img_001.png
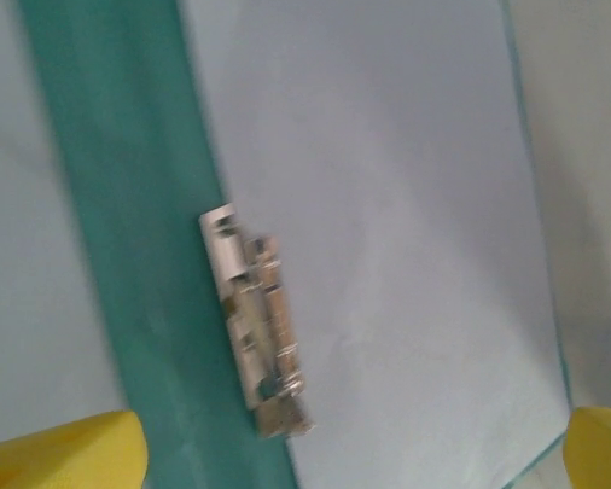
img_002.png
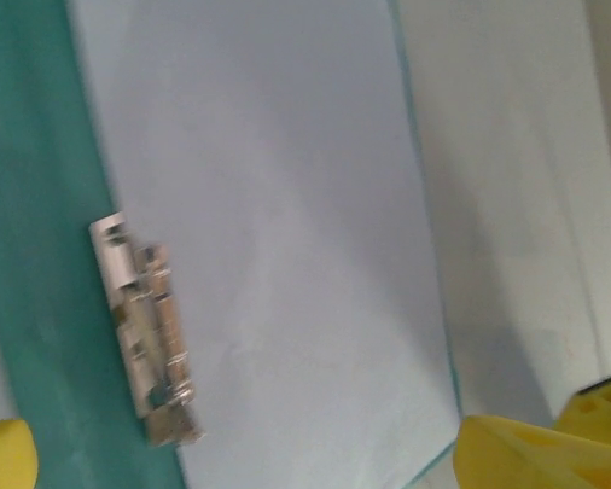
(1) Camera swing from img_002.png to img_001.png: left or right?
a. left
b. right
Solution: a.
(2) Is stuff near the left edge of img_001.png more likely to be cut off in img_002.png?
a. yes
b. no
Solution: a.
